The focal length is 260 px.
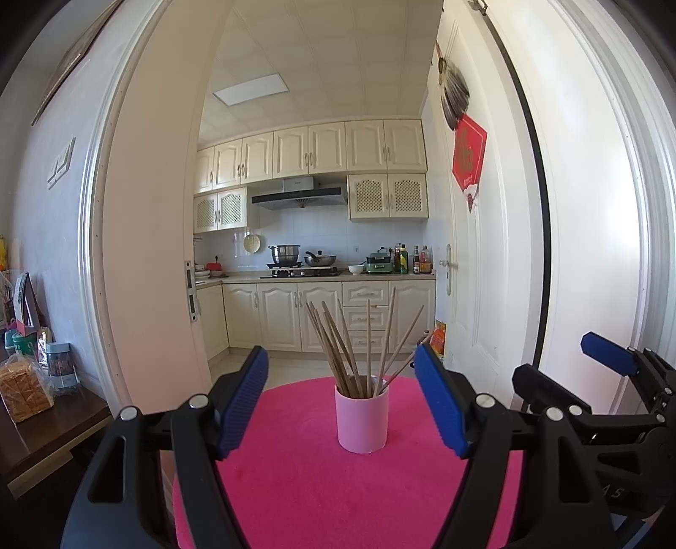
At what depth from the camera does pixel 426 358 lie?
0.103 metres

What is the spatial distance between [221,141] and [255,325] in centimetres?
205.8

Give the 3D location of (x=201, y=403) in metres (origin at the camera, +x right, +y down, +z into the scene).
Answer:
(-0.046, 0.040, 0.070)

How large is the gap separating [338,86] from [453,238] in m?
1.530

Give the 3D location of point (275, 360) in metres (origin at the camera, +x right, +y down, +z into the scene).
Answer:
(-0.617, 0.750, 2.372)

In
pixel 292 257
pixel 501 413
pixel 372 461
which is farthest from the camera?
pixel 292 257

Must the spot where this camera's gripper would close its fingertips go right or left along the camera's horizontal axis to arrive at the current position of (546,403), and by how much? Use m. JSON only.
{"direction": "right", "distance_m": 0.093}

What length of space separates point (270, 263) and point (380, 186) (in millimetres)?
1414

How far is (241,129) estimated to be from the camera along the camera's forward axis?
220.5cm

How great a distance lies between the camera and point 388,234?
2.589 m

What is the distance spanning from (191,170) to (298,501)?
0.673m

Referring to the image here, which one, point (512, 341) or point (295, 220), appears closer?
point (512, 341)

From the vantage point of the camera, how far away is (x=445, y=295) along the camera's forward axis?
6.057 ft

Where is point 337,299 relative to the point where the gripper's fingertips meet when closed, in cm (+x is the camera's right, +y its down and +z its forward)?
(-2.3, 11.0, 215.4)

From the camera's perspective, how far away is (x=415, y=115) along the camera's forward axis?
2.061 meters

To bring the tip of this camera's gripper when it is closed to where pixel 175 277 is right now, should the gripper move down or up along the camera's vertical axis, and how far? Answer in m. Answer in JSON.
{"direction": "up", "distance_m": 0.046}

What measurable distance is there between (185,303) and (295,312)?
186.6 centimetres

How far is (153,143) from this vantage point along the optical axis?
0.359 m

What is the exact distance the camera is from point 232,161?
239.8 centimetres

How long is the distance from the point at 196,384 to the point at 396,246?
2352mm

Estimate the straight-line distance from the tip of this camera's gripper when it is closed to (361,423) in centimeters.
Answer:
26.4

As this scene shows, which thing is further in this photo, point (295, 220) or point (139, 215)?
point (295, 220)

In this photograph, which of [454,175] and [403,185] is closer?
[454,175]

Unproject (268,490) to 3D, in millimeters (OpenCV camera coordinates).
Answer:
(-95, 277, 254)

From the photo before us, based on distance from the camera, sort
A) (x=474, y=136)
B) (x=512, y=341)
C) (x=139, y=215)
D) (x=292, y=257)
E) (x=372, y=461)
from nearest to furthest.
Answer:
1. (x=372, y=461)
2. (x=139, y=215)
3. (x=512, y=341)
4. (x=474, y=136)
5. (x=292, y=257)

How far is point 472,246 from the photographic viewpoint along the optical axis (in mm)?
875

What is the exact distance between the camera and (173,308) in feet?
1.519
